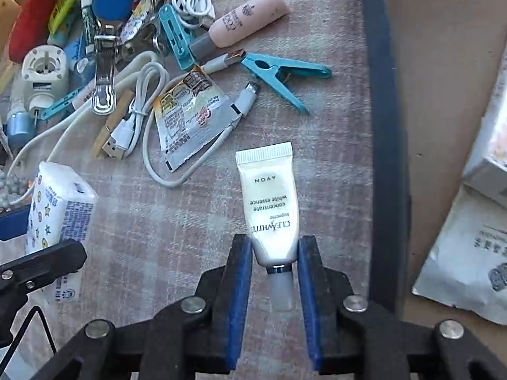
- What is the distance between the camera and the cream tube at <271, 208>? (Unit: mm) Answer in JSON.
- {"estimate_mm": 118}
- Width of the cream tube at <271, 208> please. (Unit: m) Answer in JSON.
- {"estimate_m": 0.019}
